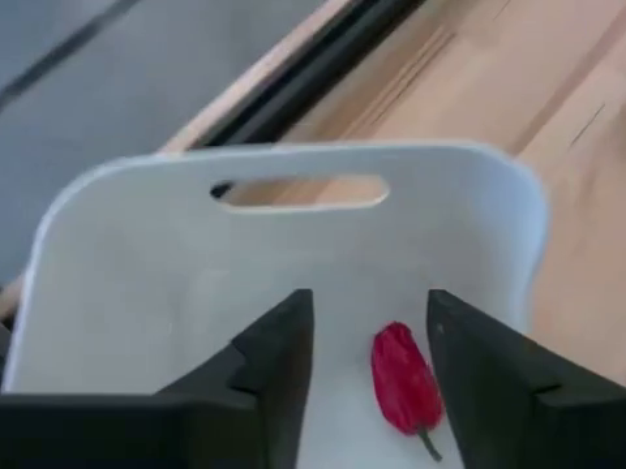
For the red pepper at column 406, row 379 to get to the white basket at column 153, row 279, it must be dragged across the image to the left.
The way the white basket at column 153, row 279 must go, vertically in the frame, to land at the red pepper at column 406, row 379 is down.
